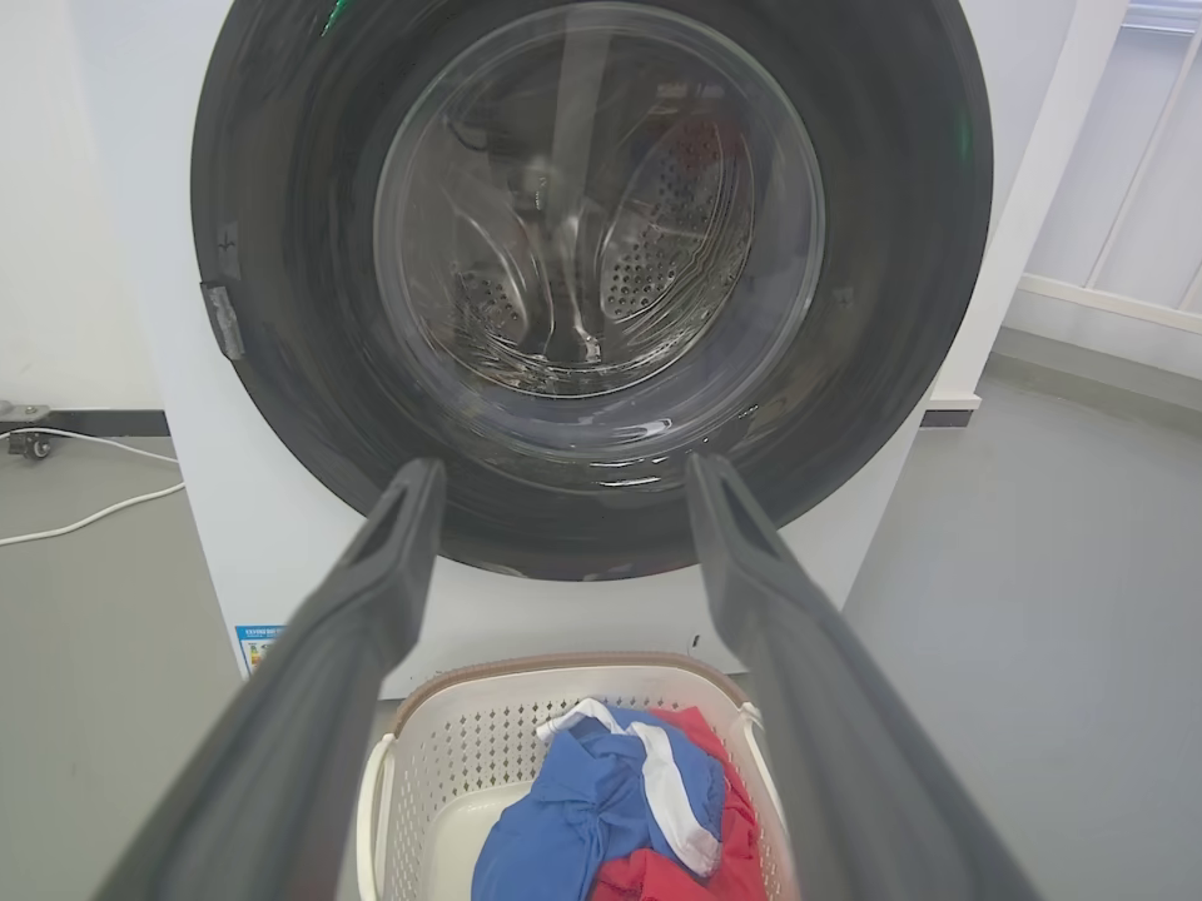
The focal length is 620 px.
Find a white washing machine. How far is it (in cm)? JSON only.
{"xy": [550, 242], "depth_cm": 45.6}
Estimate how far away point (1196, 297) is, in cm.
151.8
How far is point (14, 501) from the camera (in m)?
0.892
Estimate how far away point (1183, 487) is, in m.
1.179
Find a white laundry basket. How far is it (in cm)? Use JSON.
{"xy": [455, 765], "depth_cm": 54.7}
